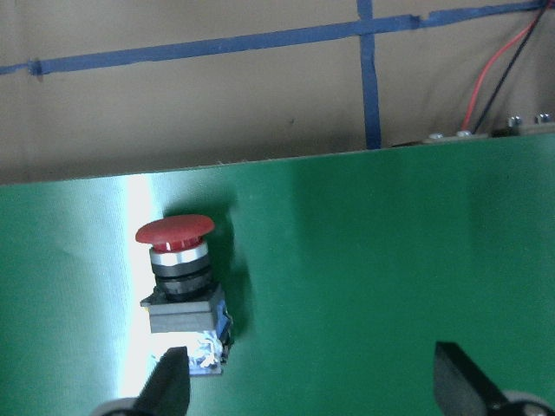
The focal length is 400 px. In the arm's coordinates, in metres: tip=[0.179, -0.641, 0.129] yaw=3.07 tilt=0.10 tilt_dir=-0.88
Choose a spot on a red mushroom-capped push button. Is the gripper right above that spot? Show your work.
Red mushroom-capped push button: pixel (178, 233)
Where the gripper would land: (309, 306)
Offset right in the image ≈ -0.064 m
Offset up in the image ≈ 0.045 m
Image right, in the arm's axes = (cos(yaw), sin(yaw)) = (cos(3.07), sin(3.07)) = (-0.997, 0.072)
Image up, in the arm's axes = (-sin(yaw), cos(yaw)) = (-0.072, -0.997)
Move = offset right × image right + offset up × image up = -0.064 × (-0.997, 0.072) + 0.045 × (-0.072, -0.997) = (0.061, -0.049) m
New position = tip + move = (0.179, -0.641) + (0.061, -0.049) = (0.240, -0.690) m
Length of the move = √(0.061² + (-0.049)²) = 0.078 m
Lined up (within 0.02 m)? 0.078 ≥ 0.02, so no
